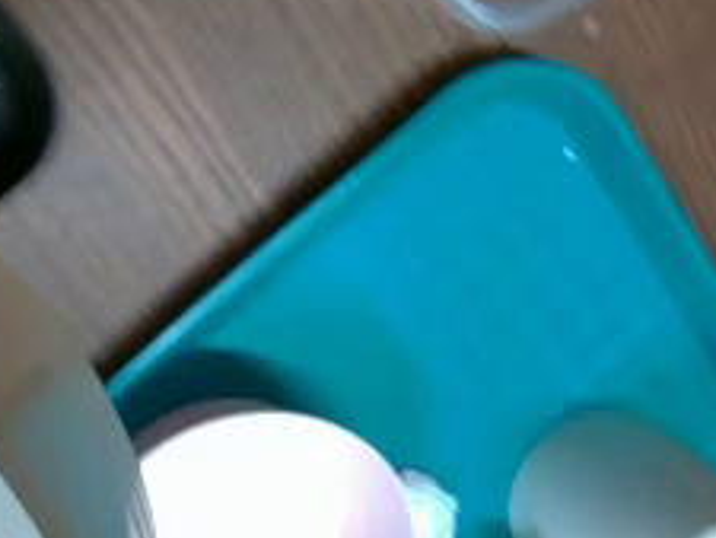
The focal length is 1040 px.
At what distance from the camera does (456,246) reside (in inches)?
15.44

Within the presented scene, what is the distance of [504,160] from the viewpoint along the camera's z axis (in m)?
0.390

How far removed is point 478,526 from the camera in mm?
428

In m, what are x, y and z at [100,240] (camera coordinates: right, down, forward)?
(-0.087, -0.010, 0.343)

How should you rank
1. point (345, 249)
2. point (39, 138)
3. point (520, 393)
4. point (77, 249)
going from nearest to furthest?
point (39, 138), point (77, 249), point (345, 249), point (520, 393)

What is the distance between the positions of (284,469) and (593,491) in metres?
0.118

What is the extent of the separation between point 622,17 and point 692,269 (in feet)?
0.319

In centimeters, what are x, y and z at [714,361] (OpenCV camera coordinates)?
(14.0, 3.9, 44.8)

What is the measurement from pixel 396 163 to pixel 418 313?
0.191 ft

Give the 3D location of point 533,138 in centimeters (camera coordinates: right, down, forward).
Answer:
(5.9, -4.5, 39.2)

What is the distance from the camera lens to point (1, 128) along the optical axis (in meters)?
0.318

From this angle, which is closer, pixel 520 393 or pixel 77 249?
pixel 77 249

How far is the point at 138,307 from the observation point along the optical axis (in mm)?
353

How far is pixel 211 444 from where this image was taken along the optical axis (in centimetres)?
34.4

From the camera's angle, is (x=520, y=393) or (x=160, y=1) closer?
(x=160, y=1)

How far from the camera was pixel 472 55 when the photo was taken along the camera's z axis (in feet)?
1.248

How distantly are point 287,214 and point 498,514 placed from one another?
6.18 inches

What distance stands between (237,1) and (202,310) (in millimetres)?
101

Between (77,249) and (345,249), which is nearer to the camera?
(77,249)

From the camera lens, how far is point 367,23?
362mm

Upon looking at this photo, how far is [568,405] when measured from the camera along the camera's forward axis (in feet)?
1.413

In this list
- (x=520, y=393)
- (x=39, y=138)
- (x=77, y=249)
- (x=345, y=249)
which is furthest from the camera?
(x=520, y=393)
